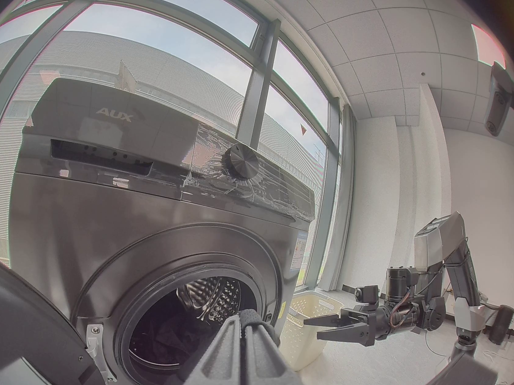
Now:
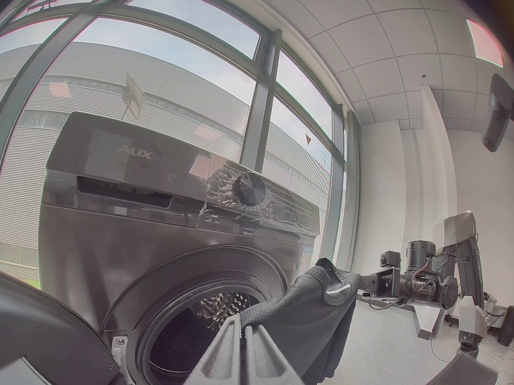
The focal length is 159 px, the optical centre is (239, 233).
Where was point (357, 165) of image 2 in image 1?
[352, 160]
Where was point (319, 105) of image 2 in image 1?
[315, 99]
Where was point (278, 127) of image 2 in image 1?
[273, 119]
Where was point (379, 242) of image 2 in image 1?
[371, 237]
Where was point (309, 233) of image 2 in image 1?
[304, 217]
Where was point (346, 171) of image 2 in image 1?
[340, 165]
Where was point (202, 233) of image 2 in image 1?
[187, 206]
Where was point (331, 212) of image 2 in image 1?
[324, 206]
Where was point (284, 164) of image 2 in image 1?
[278, 155]
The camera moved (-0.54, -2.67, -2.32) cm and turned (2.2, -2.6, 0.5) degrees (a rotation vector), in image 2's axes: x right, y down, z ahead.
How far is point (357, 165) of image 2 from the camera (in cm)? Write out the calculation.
Match in image 1: (352, 160)
Lens distortion: too large to triangulate
Depth ≈ 192.6 cm
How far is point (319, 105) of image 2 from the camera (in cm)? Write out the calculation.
Match in image 1: (315, 99)
Lens distortion: too large to triangulate
Depth ≈ 160.5 cm
